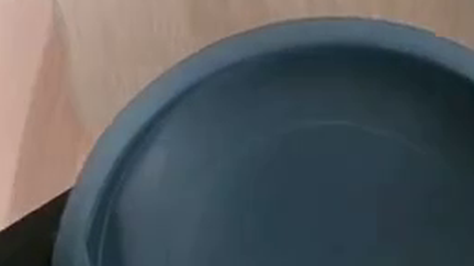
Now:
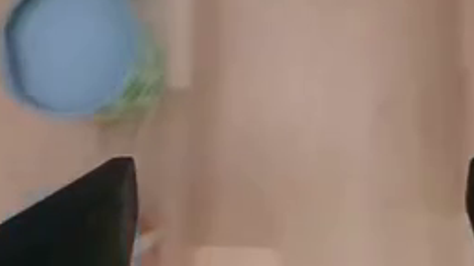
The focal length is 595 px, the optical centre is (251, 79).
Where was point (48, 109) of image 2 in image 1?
out of view
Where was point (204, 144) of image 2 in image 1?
out of view
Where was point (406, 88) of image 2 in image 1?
out of view
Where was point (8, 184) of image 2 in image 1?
out of view
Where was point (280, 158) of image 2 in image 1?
out of view
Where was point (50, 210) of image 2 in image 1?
on the gripper
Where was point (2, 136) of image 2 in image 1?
out of view
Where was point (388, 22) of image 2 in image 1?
out of view
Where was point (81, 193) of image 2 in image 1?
on the gripper
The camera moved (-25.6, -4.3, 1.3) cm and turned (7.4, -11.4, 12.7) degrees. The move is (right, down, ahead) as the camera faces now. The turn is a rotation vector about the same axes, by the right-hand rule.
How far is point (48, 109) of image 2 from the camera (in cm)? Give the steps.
In image 1: out of view, so can't triangulate
Depth by eye ≈ 25.2 cm
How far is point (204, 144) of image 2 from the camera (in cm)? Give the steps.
In image 1: out of view, so can't triangulate
Depth by eye ≈ 30.2 cm
